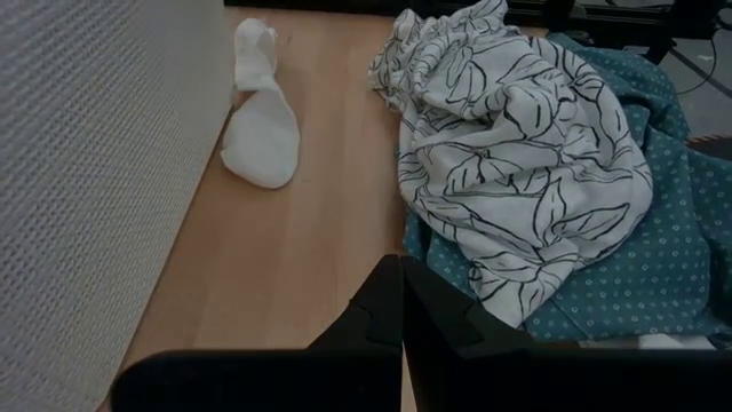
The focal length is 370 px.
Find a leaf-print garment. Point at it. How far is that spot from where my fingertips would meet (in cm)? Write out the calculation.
Where the fingertips would meet: pixel (403, 273), depth ≈ 11.0 cm
Leaf-print garment: pixel (524, 173), depth ≈ 22.5 cm
Forward = object depth − fingertip depth = 22.5 − 11.0 = 11.5 cm
Right of the fingertips ≈ 8.5 cm
Down from the fingertips ≈ -4.1 cm
Straight-line distance = √(forward² + right² + down²) = √(11.5² + 8.5² + (-4.1)²) = 14.9 cm
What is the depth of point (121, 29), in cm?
17.6
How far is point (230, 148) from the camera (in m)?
0.31
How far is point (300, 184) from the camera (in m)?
0.29
